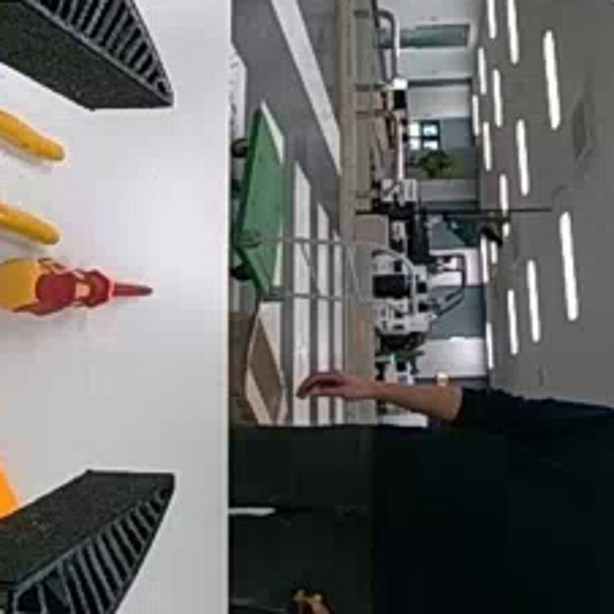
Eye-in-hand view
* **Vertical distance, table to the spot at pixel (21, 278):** 2.9 cm
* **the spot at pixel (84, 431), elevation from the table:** 0.0 cm
